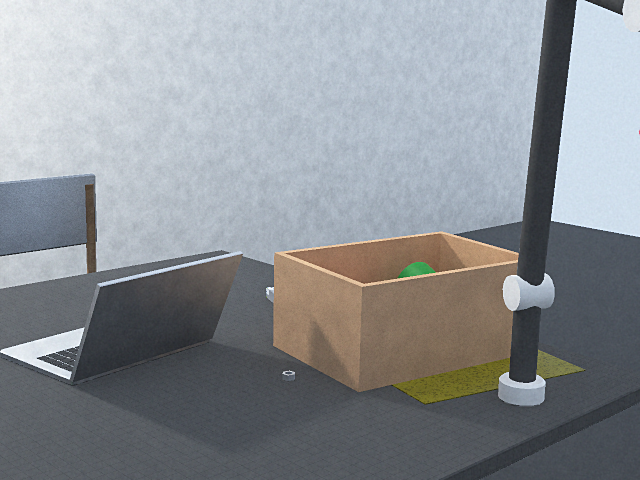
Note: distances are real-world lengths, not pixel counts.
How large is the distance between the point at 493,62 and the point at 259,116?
191.9 centimetres

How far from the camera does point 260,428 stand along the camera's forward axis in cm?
137.8

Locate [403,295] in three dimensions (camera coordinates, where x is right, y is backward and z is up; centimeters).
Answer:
(13.1, -153.1, -8.7)

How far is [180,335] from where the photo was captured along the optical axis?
1664 millimetres

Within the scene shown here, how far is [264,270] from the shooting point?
2264 mm

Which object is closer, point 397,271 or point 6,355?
point 6,355

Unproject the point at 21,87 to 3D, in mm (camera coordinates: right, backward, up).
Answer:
(-1265, -4127, 646)

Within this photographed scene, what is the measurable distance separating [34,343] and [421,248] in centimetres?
72.8

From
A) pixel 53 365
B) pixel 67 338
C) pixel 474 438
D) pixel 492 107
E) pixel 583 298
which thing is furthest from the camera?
pixel 492 107

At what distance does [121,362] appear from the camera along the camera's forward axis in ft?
5.19

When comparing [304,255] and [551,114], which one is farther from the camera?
[304,255]

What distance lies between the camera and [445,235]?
73.64 inches

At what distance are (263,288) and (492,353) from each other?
0.61m

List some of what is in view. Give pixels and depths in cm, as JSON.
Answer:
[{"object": "laptop", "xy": [136, 322], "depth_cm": 155.0}]

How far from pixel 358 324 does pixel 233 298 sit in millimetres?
580

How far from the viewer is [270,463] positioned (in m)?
1.27

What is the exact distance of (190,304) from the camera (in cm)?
163.2

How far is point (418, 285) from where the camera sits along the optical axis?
1.54 m
